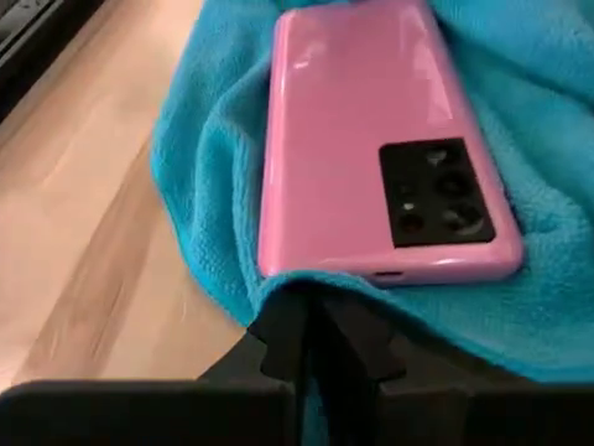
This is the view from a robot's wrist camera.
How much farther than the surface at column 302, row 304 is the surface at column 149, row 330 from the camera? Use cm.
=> 4.2
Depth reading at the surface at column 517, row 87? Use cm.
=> 14.7
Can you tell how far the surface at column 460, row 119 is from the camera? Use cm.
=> 13.3
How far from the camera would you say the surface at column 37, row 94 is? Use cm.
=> 23.3
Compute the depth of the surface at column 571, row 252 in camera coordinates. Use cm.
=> 10.6
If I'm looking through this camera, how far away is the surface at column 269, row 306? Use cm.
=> 8.7
